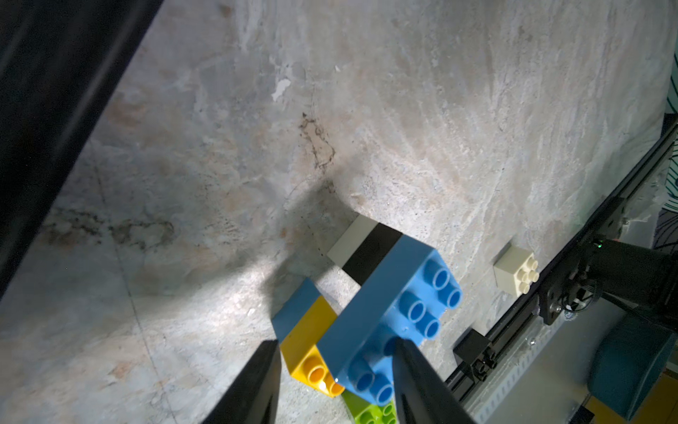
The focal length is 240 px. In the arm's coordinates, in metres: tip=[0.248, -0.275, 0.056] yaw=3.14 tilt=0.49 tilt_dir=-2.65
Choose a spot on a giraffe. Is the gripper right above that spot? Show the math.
Giraffe: pixel (381, 312)
Going straight down, the gripper lands at: (335, 350)
Offset right in the image ~ 0.017 m
Offset up in the image ~ 0.016 m
Image right, in the arm's axes = (cos(yaw), sin(yaw)) = (cos(3.14), sin(3.14)) = (-1.000, 0.002)
Image up, in the arm's axes = (-sin(yaw), cos(yaw)) = (-0.002, -1.000)
Move = offset right * image right + offset up * image up = 0.017 * (-1.000, 0.002) + 0.016 * (-0.002, -1.000) = (-0.017, -0.016) m
New position = tip + move = (0.248, -0.275) + (-0.017, -0.016) = (0.231, -0.291) m
Distance to move = sqrt((-0.017)**2 + (-0.016)**2) = 0.023 m
Lined up (within 0.02 m)? 0.023 >= 0.02, so no
